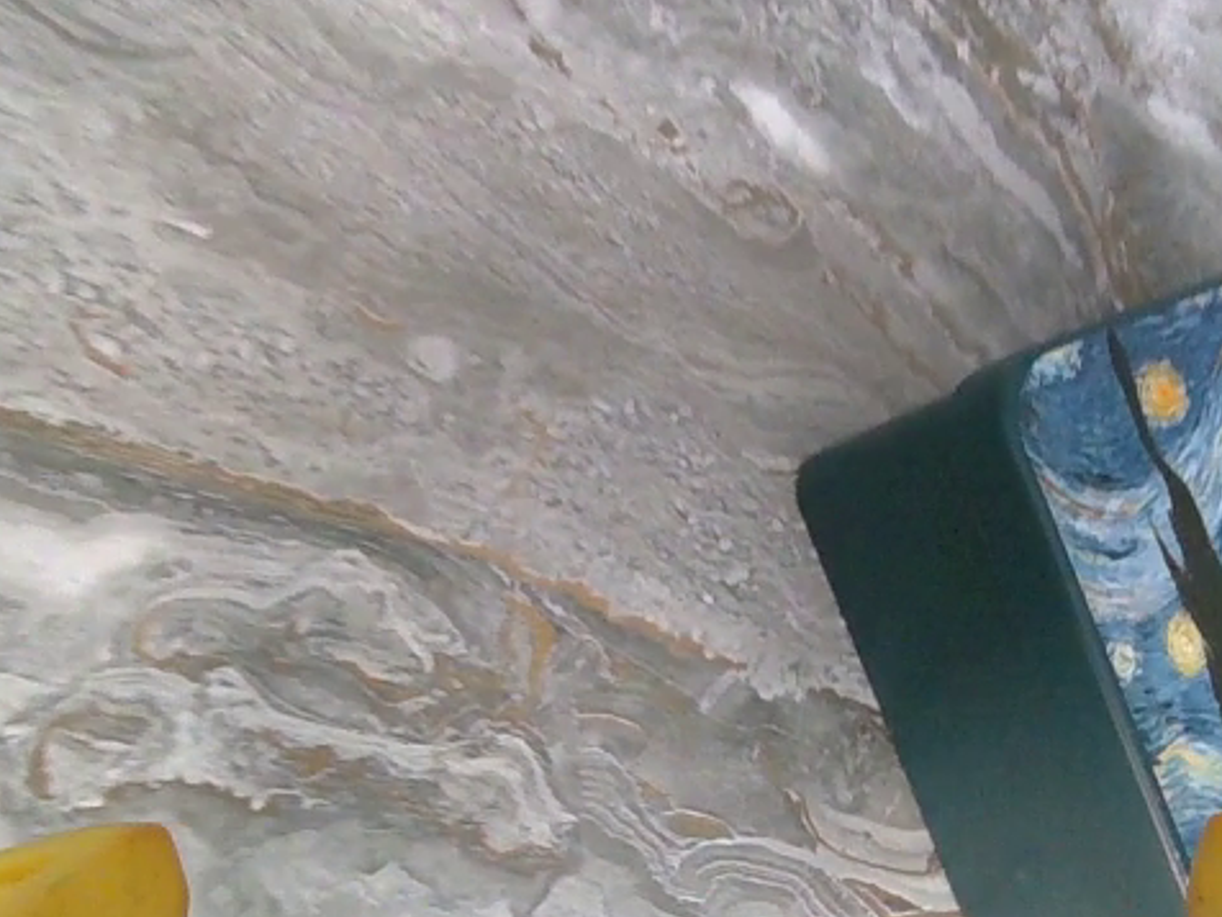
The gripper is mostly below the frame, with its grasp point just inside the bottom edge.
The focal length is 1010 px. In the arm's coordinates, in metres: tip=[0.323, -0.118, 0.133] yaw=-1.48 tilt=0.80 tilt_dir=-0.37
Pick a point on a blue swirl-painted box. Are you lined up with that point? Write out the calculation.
Blue swirl-painted box: pixel (1153, 574)
Spot straight below the gripper: (434, 817)
Offset right in the image ≈ 0.111 m
Offset up in the image ≈ 0.043 m
Image right, in the arm's axes = (cos(yaw), sin(yaw)) = (cos(-1.48), sin(-1.48)) = (0.091, -0.996)
Image up, in the arm's axes = (-sin(yaw), cos(yaw)) = (0.996, 0.091)
Move = offset right · image right + offset up · image up = 0.111 · (0.091, -0.996) + 0.043 · (0.996, 0.091) = (0.053, -0.107) m
Target = tip + move = (0.323, -0.118) + (0.053, -0.107) = (0.376, -0.225) m
Distance to move = √(0.053² + (-0.107)²) = 0.119 m
Lined up (within 0.02 m)? 0.119 ≥ 0.02, so no
